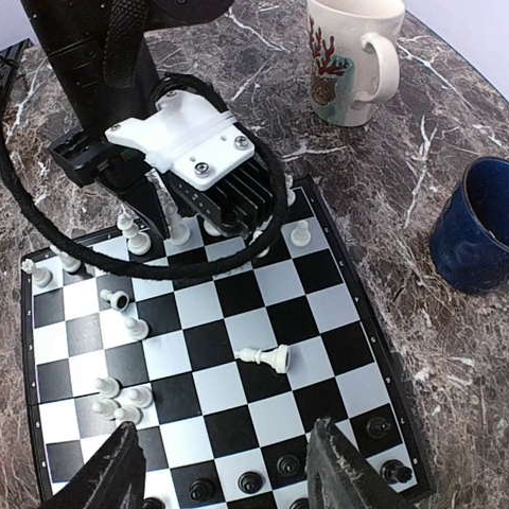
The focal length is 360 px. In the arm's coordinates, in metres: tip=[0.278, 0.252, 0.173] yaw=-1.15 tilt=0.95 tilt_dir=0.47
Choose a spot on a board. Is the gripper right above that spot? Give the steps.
Board: at (224, 418)
Going straight down, the gripper lands at: (243, 438)
Error right in the image: about -0.013 m
Error up in the image: about 0.015 m
Image right, in the arm's axes = (cos(yaw), sin(yaw)) = (cos(-1.15), sin(-1.15)) = (0.408, -0.913)
Image up, in the arm's axes = (-sin(yaw), cos(yaw)) = (0.913, 0.408)
Move = error right * image right + error up * image up = -0.013 * (0.408, -0.913) + 0.015 * (0.913, 0.408) = (0.008, 0.018) m
Goal = tip + move = (0.278, 0.252) + (0.008, 0.018) = (0.286, 0.270) m
Distance to move = sqrt(0.008^2 + 0.018^2) = 0.01970 m
Lined up (within 0.02 m)? 0.01970 < 0.02, so yes
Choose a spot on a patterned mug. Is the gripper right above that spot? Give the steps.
Patterned mug: at (353, 32)
Going straight down, the gripper lands at: (243, 438)
Error right in the image: about 0.108 m
Error up in the image: about 0.288 m
Image right, in the arm's axes = (cos(yaw), sin(yaw)) = (cos(-1.15), sin(-1.15)) = (0.408, -0.913)
Image up, in the arm's axes = (-sin(yaw), cos(yaw)) = (0.913, 0.408)
Move = error right * image right + error up * image up = 0.108 * (0.408, -0.913) + 0.288 * (0.913, 0.408) = (0.307, 0.019) m
Goal = tip + move = (0.278, 0.252) + (0.307, 0.019) = (0.585, 0.271) m
Distance to move = sqrt(0.307^2 + 0.019^2) = 0.308 m
Lined up (within 0.02 m)? 0.308 >= 0.02, so no
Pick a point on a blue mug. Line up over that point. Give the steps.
Blue mug: at (499, 191)
Going straight down, the gripper lands at: (243, 438)
Error right in the image: about 0.224 m
Error up in the image: about 0.162 m
Image right, in the arm's axes = (cos(yaw), sin(yaw)) = (cos(-1.15), sin(-1.15)) = (0.408, -0.913)
Image up, in the arm's axes = (-sin(yaw), cos(yaw)) = (0.913, 0.408)
Move = error right * image right + error up * image up = 0.224 * (0.408, -0.913) + 0.162 * (0.913, 0.408) = (0.239, -0.138) m
Goal = tip + move = (0.278, 0.252) + (0.239, -0.138) = (0.517, 0.114) m
Distance to move = sqrt(0.239^2 + (-0.138)^2) = 0.276 m
Lined up before the move (within 0.02 m)? 0.276 >= 0.02, so no
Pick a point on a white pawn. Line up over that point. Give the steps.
White pawn: at (41, 276)
Going straight down, the gripper lands at: (243, 438)
Error right in the image: about -0.170 m
Error up in the image: about 0.123 m
Image right, in the arm's axes = (cos(yaw), sin(yaw)) = (cos(-1.15), sin(-1.15)) = (0.408, -0.913)
Image up, in the arm's axes = (-sin(yaw), cos(yaw)) = (0.913, 0.408)
Move = error right * image right + error up * image up = -0.170 * (0.408, -0.913) + 0.123 * (0.913, 0.408) = (0.043, 0.205) m
Goal = tip + move = (0.278, 0.252) + (0.043, 0.205) = (0.321, 0.457) m
Distance to move = sqrt(0.043^2 + 0.205^2) = 0.209 m
Lined up before the move (within 0.02 m)? 0.209 >= 0.02, so no
